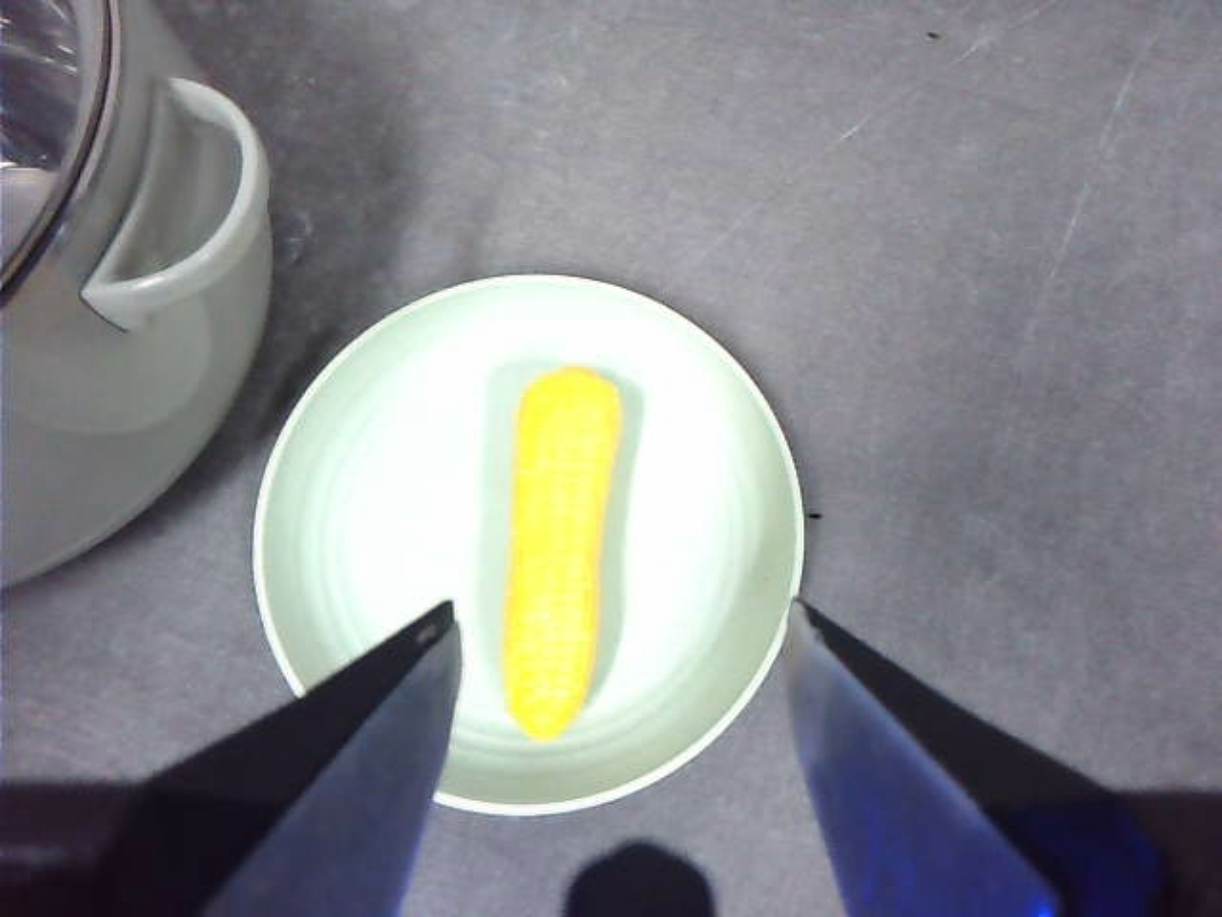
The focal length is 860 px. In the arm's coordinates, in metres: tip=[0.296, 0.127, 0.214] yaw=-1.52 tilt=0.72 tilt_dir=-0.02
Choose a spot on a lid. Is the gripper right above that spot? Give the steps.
Lid: pixel (52, 39)
Going straight down, the gripper lands at: (589, 707)
Gap right in the image ≈ -0.205 m
Gap up in the image ≈ 0.230 m
Image right, in the arm's axes = (cos(yaw), sin(yaw)) = (cos(-1.52), sin(-1.52)) = (0.051, -0.999)
Image up, in the arm's axes = (-sin(yaw), cos(yaw)) = (0.999, 0.051)
Move = gap right * image right + gap up * image up = -0.205 * (0.051, -0.999) + 0.230 * (0.999, 0.051) = (0.219, 0.217) m
New position = tip + move = (0.296, 0.127) + (0.219, 0.217) = (0.515, 0.344) m
Length of the move = sqrt(0.219^2 + 0.217^2) = 0.308 m
Lined up (within 0.02 m)? 0.308 >= 0.02, so no
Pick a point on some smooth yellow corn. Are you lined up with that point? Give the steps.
Smooth yellow corn: pixel (569, 405)
Going straight down, the gripper lands at: (589, 707)
Gap right in the image ≈ -0.011 m
Gap up in the image ≈ 0.104 m
Image right, in the arm's axes = (cos(yaw), sin(yaw)) = (cos(-1.52), sin(-1.52)) = (0.051, -0.999)
Image up, in the arm's axes = (-sin(yaw), cos(yaw)) = (0.999, 0.051)
Move = gap right * image right + gap up * image up = -0.011 * (0.051, -0.999) + 0.104 * (0.999, 0.051) = (0.103, 0.016) m
New position = tip + move = (0.296, 0.127) + (0.103, 0.016) = (0.399, 0.143) m
Length of the move = sqrt(0.103^2 + 0.016^2) = 0.104 m
Lined up (within 0.02 m)? 0.104 >= 0.02, so no
